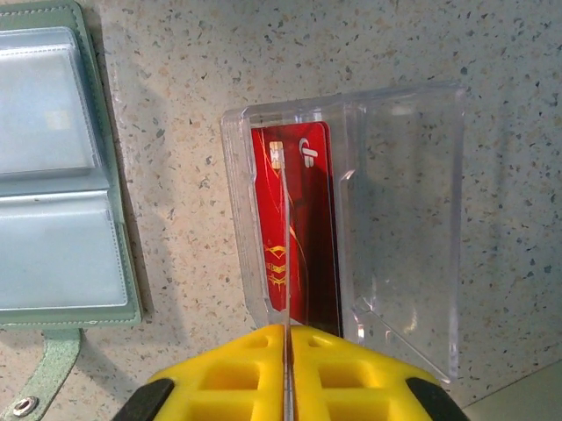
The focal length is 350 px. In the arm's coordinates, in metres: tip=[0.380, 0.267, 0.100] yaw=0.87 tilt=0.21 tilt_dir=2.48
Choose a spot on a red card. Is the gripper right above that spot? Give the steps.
Red card: pixel (303, 142)
Spot straight below the gripper: (287, 267)
Offset right in the image ≈ 0.006 m
Offset up in the image ≈ 0.051 m
Image right, in the arm's axes = (cos(yaw), sin(yaw)) = (cos(0.87), sin(0.87)) = (0.645, 0.764)
Image up, in the arm's axes = (-sin(yaw), cos(yaw)) = (-0.764, 0.645)
Move = offset right × image right + offset up × image up = 0.006 × (0.645, 0.764) + 0.051 × (-0.764, 0.645) = (-0.035, 0.037) m
Goal = tip + move = (0.380, 0.267) + (-0.035, 0.037) = (0.345, 0.304) m
Length of the move = √((-0.035)² + 0.037²) = 0.051 m
Lined up (within 0.02 m)? 0.051 ≥ 0.02, so no
